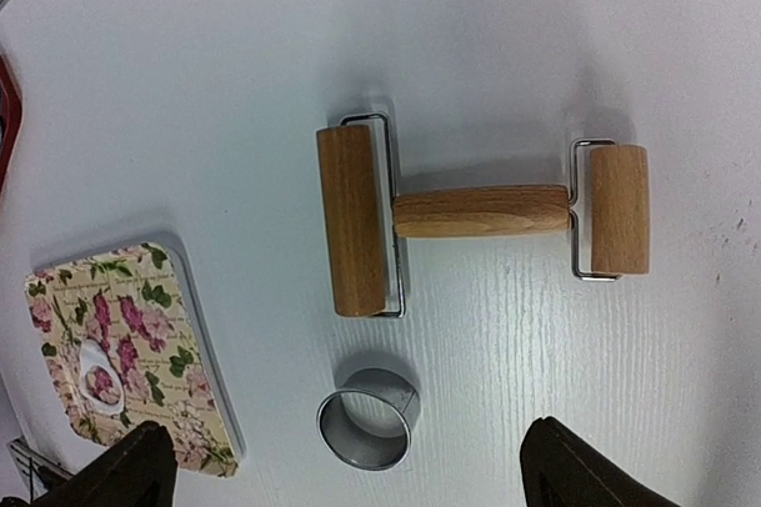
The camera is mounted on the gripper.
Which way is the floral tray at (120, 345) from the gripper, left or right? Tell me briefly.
Left, as far as I can tell.
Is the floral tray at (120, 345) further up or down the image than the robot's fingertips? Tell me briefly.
The floral tray at (120, 345) is further up in the image.
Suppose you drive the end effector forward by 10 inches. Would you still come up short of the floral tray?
No.
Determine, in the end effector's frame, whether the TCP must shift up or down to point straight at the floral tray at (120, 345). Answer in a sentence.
Move down.
